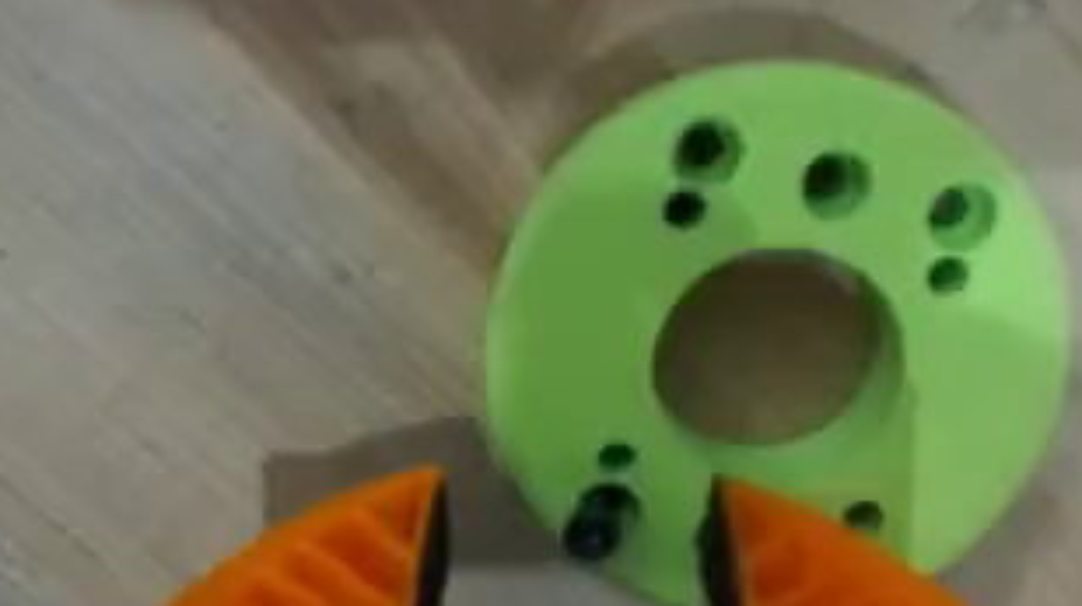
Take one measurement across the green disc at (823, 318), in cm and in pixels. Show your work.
True size ≈ 8.9 cm
Endpoints: (487, 368), (1062, 284)
Apparent size = √((1062 - 487)² + (368 - 284)²) = 581 px
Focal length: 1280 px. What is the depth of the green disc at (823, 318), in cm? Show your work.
Depth = focal length · true size / apparent size = 1280 · 8.9 / 581 = 19.6 cm
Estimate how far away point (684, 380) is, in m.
0.22
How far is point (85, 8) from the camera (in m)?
0.20
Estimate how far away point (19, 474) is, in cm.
22.1
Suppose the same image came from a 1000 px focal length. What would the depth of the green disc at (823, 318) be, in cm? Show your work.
Depth = focal length · true size / apparent size = 1000 · 8.9 / 581 = 15.3 cm
